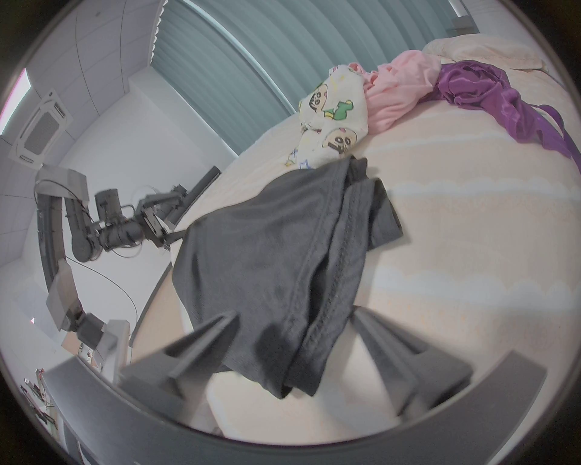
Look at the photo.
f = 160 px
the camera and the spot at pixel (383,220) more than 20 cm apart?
Nope
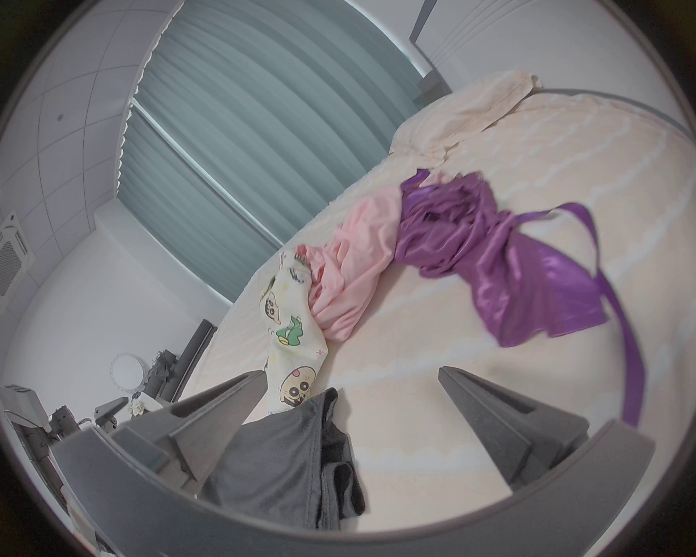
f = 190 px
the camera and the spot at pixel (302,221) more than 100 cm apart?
Yep
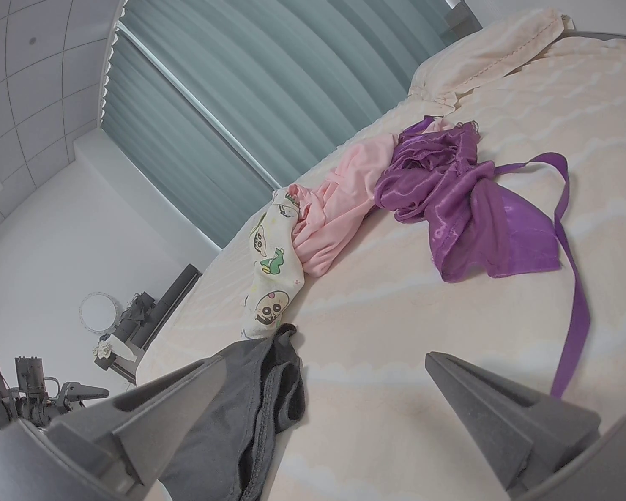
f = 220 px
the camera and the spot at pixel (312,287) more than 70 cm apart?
Nope
